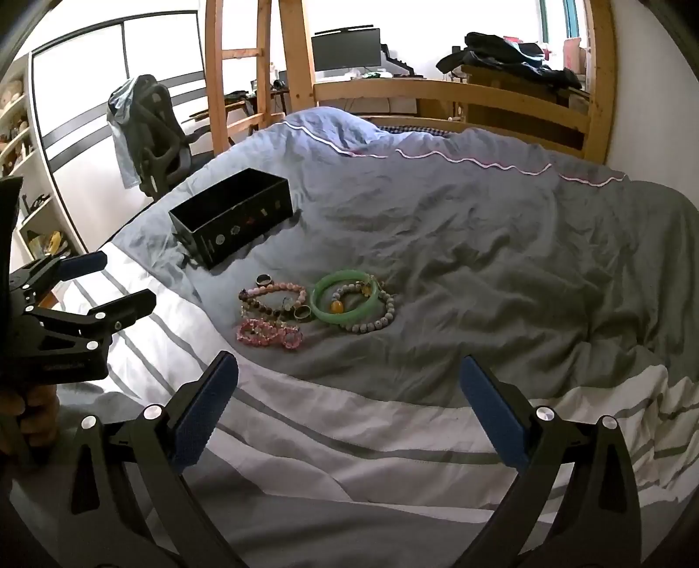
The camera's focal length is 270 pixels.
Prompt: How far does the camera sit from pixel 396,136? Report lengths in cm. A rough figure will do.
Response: 62 cm

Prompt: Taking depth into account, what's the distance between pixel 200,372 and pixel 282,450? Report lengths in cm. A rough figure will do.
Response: 12 cm

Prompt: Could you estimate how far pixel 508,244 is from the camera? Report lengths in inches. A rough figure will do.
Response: 12 in

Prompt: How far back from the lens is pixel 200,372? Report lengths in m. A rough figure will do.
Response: 0.22 m

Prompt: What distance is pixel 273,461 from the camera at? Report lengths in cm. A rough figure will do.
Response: 14 cm

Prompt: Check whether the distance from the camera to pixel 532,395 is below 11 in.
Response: yes

